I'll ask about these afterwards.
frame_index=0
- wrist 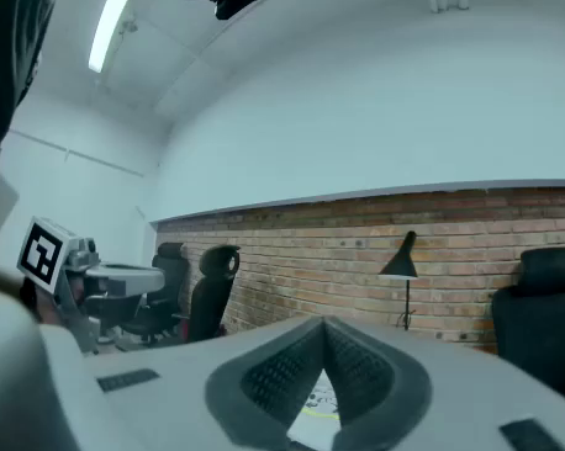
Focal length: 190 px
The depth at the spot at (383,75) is 29.8 in.
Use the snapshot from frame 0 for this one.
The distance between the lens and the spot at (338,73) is 37.5 in.
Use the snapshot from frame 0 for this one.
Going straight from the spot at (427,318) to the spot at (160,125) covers 169.1 in.
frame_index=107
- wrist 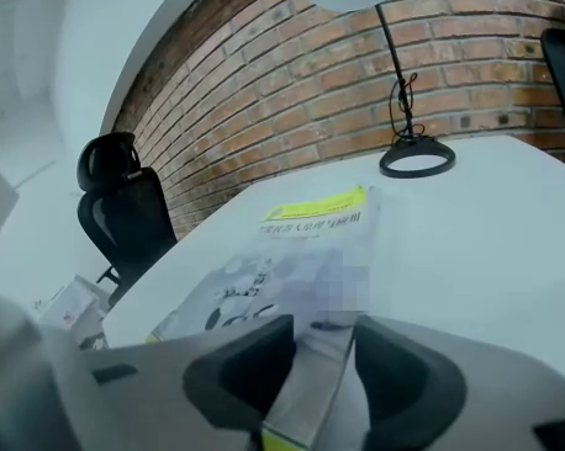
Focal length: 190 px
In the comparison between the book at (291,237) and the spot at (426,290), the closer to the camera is the spot at (426,290).
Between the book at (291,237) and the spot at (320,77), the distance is 17.8 in.
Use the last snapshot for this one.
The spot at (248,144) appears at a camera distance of 24.9 in.
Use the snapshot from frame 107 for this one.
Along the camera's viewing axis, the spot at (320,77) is 15.9 in out.
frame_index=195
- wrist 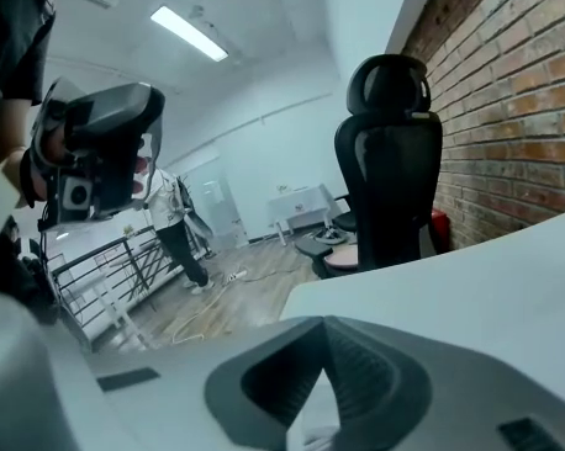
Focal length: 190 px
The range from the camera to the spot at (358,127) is 14.9 in.
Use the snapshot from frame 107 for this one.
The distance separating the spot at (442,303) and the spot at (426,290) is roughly 0.7 in.
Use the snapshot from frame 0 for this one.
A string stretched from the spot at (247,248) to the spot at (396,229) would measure 39.6 in.
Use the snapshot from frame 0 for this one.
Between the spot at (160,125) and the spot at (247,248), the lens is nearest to the spot at (247,248).
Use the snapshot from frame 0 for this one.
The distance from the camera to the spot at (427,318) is 23.5 in.
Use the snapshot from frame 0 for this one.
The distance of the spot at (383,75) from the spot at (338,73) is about 12.3 in.
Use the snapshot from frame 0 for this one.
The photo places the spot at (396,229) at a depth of 29.6 in.
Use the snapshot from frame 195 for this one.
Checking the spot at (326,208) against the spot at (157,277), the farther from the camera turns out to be the spot at (157,277).
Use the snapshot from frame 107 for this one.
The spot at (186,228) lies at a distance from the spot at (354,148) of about 45.9 in.
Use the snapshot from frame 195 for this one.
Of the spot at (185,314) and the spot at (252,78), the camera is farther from the spot at (252,78).
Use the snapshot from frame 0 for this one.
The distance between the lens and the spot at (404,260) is 21.5 in.
